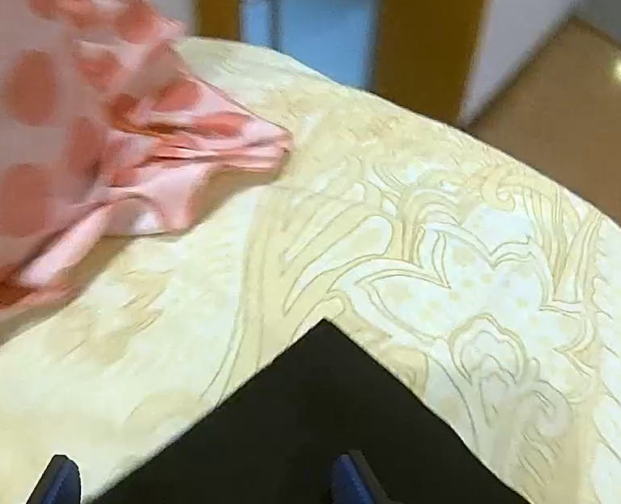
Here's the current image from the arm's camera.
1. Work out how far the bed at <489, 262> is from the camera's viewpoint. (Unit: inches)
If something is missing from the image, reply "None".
7.9 inches
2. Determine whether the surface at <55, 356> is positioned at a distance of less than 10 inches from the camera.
yes
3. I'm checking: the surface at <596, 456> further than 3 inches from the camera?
yes
